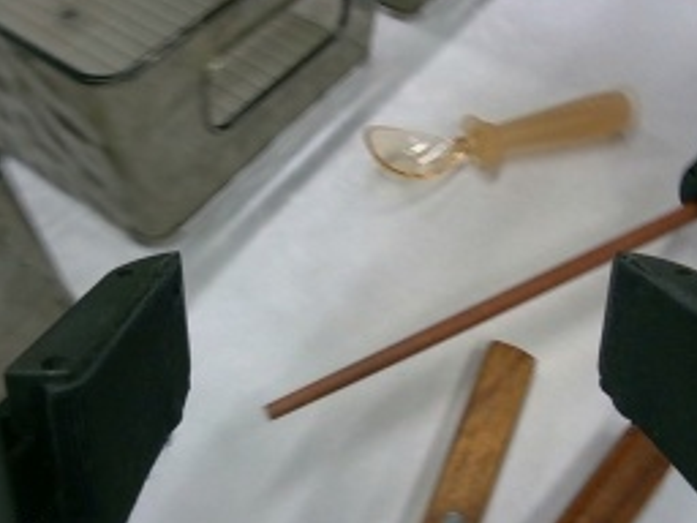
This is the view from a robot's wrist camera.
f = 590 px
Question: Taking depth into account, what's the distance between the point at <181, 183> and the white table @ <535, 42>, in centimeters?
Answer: 20.4 centimeters.

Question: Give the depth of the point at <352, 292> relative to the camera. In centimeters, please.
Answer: 21.1 centimeters.

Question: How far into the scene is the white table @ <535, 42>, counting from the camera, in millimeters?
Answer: 303 millimeters.

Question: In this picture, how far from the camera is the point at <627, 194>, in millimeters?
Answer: 248 millimeters.

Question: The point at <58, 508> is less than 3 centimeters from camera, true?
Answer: Nope.

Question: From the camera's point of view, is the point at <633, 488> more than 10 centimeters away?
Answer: Yep.

